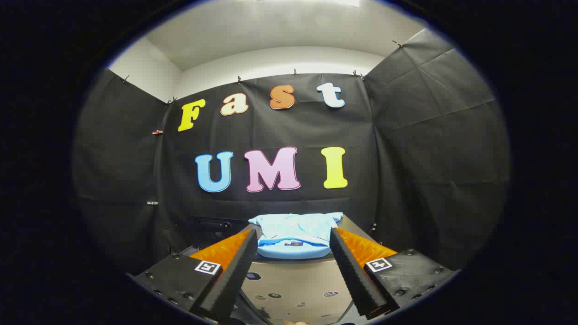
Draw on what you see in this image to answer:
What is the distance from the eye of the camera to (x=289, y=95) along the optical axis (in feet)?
3.456

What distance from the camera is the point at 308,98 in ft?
3.381

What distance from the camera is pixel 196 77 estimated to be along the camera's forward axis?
1259 millimetres

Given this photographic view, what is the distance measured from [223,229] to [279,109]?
0.940 m

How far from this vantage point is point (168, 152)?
3.441ft

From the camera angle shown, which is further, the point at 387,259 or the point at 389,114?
the point at 389,114

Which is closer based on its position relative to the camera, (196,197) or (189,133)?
(196,197)

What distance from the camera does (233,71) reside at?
1205 mm

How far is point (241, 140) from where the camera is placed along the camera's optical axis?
102.4 centimetres

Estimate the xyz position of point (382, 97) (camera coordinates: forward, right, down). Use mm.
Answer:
(809, 644, -526)

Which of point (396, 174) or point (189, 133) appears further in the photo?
point (189, 133)

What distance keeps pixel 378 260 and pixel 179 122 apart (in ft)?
5.244

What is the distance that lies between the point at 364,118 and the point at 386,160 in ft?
1.275

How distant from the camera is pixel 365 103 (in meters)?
0.977

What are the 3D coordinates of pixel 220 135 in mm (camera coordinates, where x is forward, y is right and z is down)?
(1044, -516, -236)

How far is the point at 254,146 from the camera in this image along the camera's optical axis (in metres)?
1.007

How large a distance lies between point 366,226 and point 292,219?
67.8 centimetres

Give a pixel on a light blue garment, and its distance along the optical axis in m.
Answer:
(297,231), 0.413 m
